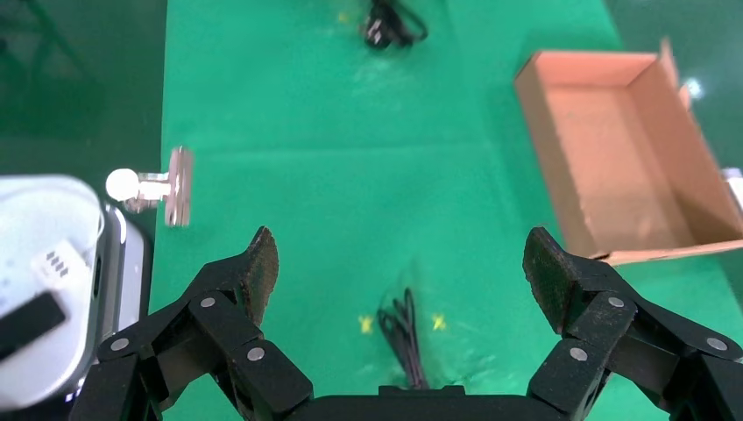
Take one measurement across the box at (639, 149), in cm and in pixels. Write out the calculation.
Actual span ≈ 19.1 cm
Endpoints: (544, 179), (700, 131)
Span in pixels = √((700 − 544)² + (179 − 131)²) = 163 px
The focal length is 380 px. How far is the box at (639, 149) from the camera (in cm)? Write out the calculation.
Distance = focal length × actual span / span in pixels = 380 × 19.1 / 163 = 44.5 cm
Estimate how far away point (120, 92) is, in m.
1.162
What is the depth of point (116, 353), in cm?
8.4
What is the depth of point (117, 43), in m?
1.221
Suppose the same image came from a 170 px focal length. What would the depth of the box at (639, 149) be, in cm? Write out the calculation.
Distance = focal length × actual span / span in pixels = 170 × 19.1 / 163 = 19.9 cm
